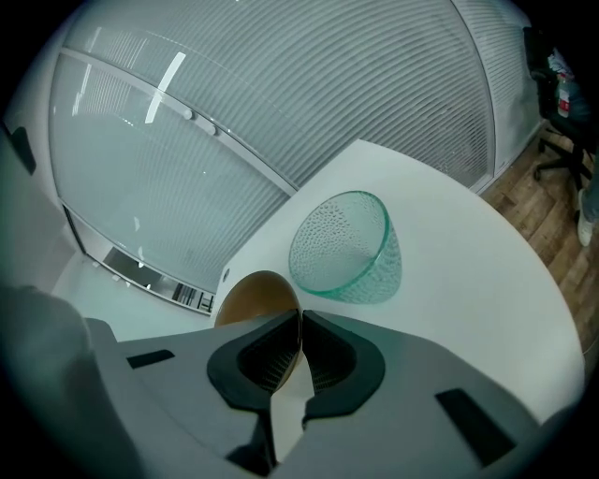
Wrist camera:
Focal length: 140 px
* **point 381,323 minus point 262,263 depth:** -255mm.
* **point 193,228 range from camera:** 625mm.
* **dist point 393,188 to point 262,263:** 348mm.
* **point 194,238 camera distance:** 666mm.
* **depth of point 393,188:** 194mm.
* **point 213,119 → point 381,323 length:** 637mm.
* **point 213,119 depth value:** 336mm.
